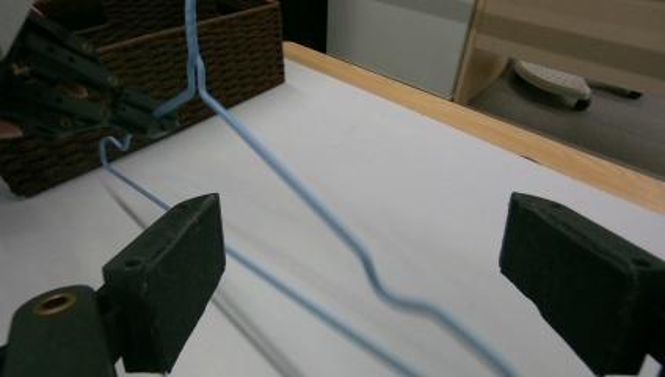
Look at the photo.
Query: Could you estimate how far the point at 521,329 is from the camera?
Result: That's 258 millimeters.
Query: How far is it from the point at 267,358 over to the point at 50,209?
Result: Roughly 287 millimeters in a straight line.
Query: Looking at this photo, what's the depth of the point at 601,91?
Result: Somewhere near 1704 millimeters.
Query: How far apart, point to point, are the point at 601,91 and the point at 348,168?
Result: 1927 millimeters
